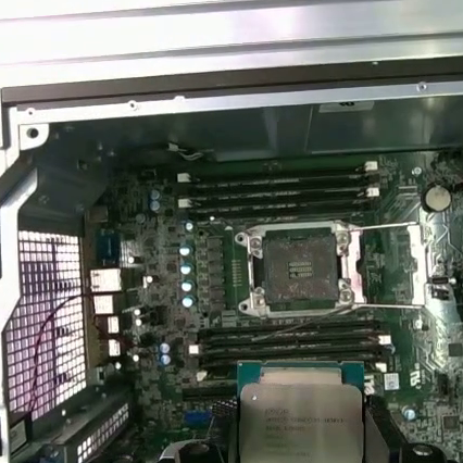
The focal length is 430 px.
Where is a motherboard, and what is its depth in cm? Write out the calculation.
Location: (336, 257)
Edge pixels: (125, 316), (461, 308)
Apparent size = √((461 − 125)² + (316 − 308)²) = 336 px
True size ≈ 27.2 cm
Depth = focal length × true size / apparent size = 430 × 27.2 / 336 = 34.8 cm
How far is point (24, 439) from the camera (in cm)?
21.9
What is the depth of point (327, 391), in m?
0.149
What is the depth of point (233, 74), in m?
0.203
